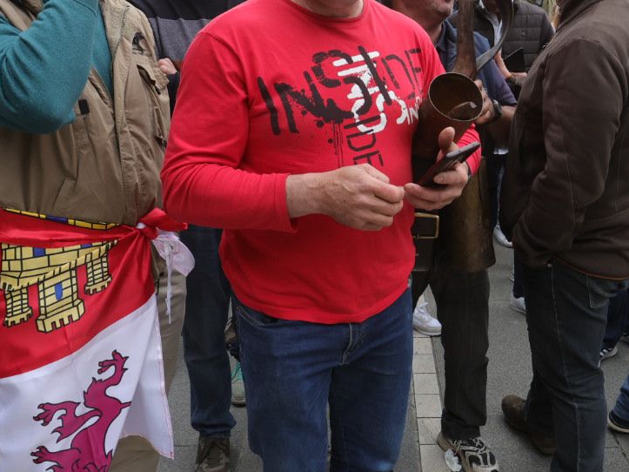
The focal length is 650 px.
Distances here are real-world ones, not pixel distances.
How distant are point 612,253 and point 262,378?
4.20ft

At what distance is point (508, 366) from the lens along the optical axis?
12.2 feet

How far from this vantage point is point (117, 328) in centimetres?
189

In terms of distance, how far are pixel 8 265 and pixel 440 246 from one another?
1555mm

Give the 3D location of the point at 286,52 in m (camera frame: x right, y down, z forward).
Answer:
(-0.06, -0.44, 1.55)

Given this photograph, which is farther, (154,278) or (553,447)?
(553,447)

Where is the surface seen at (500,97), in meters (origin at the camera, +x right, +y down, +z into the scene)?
(0.87, -0.65, 2.92)

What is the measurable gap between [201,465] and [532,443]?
148 centimetres

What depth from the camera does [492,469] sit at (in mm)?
2787

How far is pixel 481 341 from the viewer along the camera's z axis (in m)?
2.74

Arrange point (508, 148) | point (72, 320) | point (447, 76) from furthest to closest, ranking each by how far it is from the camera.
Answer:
1. point (508, 148)
2. point (72, 320)
3. point (447, 76)

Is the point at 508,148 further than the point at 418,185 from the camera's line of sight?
Yes

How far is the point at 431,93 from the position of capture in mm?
1490

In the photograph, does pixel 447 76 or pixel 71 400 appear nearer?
pixel 447 76

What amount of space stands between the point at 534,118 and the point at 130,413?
1.64 m

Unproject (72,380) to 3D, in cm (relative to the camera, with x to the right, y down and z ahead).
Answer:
(-61, 37, 180)

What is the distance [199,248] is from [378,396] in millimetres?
1049

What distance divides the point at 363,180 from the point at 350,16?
20.4 inches

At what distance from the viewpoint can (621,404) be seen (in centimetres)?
306

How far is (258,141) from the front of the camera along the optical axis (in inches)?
61.9

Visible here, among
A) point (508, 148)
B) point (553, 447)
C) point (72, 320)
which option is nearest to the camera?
point (72, 320)

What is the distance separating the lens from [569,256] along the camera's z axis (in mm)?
2227

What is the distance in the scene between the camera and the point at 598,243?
7.18 feet
